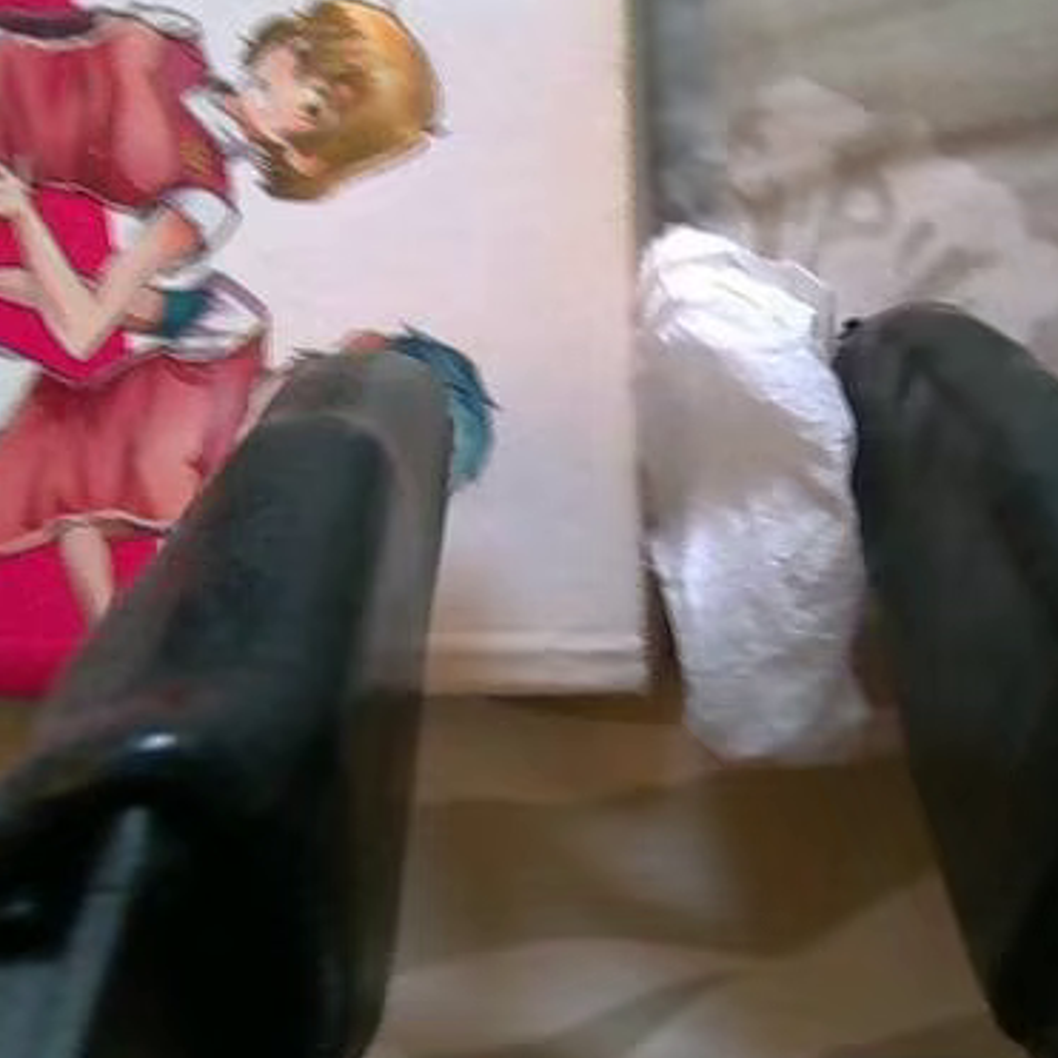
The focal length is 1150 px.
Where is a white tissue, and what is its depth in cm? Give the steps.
Position in the image: (740, 400)
Edge pixels: (731, 245), (770, 756)
Apparent size = √((770 - 731)² + (756 - 245)²) = 512 px
True size ≈ 5.0 cm
Depth = focal length × true size / apparent size = 1150 × 5.0 / 512 = 11.2 cm
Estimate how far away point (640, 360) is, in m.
0.113
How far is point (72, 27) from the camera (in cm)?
13.0
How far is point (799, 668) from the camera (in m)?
0.108
